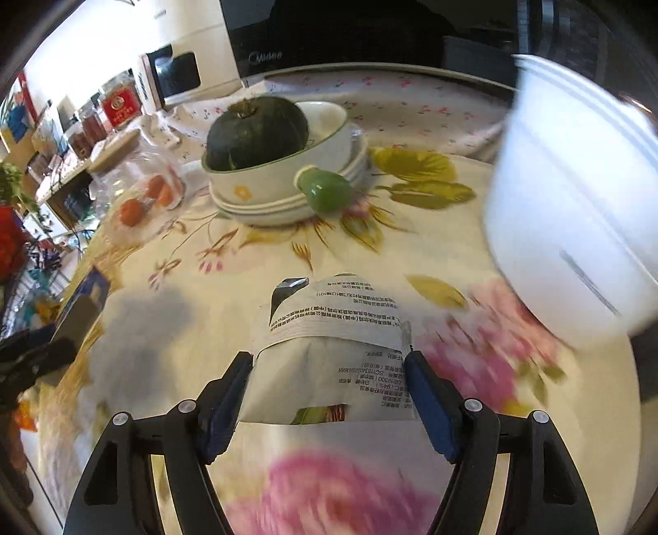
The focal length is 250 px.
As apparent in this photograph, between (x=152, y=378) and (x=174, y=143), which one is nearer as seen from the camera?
(x=152, y=378)

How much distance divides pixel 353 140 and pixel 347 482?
0.275 metres

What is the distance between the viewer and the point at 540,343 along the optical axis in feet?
0.495

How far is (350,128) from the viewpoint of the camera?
198 millimetres

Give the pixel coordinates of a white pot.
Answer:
[576,198]

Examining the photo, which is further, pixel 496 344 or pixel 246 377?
pixel 496 344

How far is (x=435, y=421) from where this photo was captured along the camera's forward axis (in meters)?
0.074

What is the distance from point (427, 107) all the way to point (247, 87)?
0.230m

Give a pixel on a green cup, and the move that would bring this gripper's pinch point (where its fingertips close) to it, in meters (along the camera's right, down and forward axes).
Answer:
(325, 189), offset (-0.005, -0.100, 0.025)

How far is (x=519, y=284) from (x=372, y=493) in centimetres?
18.2

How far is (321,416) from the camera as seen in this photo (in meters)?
0.089

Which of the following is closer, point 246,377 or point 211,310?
point 246,377

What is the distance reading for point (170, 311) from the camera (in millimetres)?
199

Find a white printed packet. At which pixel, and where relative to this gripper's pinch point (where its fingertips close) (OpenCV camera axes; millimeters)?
[329, 329], offset (-2, -20, -27)

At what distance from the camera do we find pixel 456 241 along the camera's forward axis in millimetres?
208

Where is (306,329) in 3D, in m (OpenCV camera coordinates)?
(-0.010, 0.016, 0.103)

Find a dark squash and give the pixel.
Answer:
(255, 132)

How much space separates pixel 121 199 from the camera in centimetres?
26.8

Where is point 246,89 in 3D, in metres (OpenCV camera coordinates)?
(-0.125, -0.296, 0.272)

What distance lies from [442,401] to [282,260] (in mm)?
172

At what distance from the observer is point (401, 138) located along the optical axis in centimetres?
29.0

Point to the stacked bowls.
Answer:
(288, 181)
